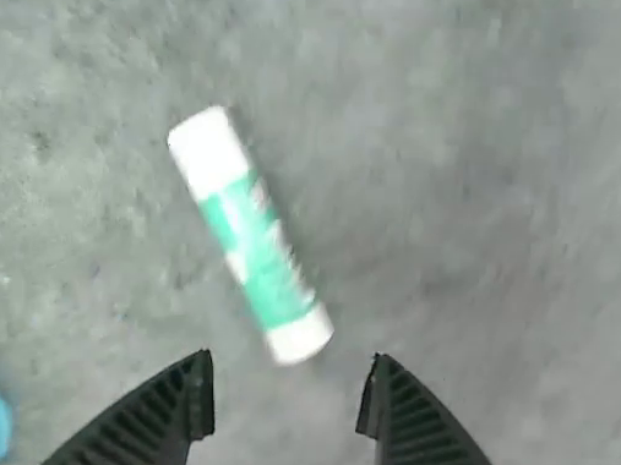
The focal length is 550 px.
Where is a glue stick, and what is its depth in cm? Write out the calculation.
Pixel: (250, 234)
Edge pixels: (191, 116), (311, 356)
Apparent span = √((311 - 191)² + (356 - 116)²) = 268 px
Actual span ≈ 8.7 cm
Depth = focal length × actual span / apparent span = 550 × 8.7 / 268 = 17.9 cm
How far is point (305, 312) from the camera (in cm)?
18.3
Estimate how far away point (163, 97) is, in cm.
18.3
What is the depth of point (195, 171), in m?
0.176
